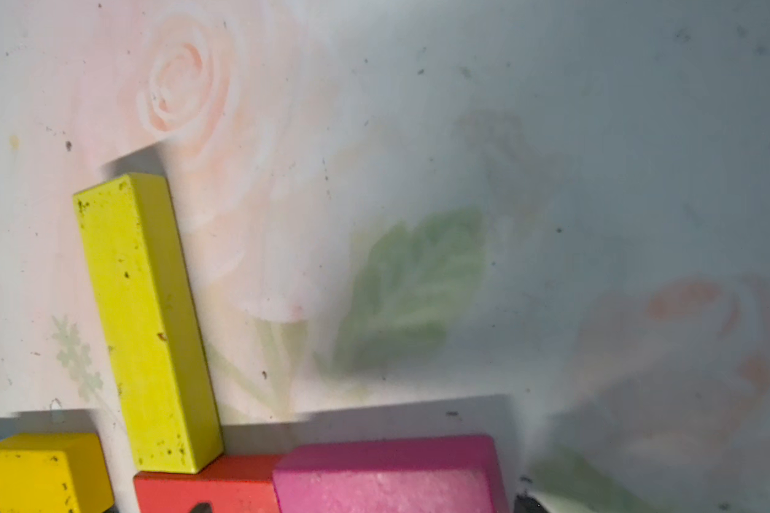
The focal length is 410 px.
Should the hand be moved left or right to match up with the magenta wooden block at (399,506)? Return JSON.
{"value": "right"}
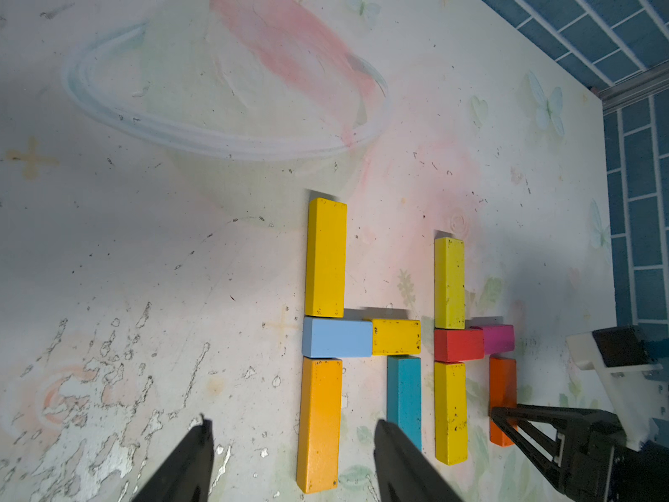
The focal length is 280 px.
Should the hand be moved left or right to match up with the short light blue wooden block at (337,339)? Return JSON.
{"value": "right"}
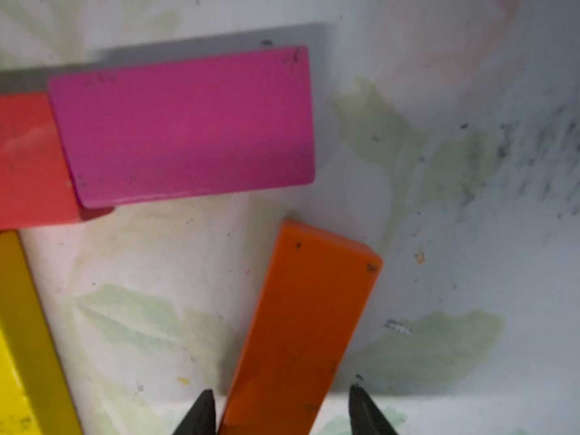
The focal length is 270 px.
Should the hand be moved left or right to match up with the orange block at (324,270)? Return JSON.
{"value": "right"}
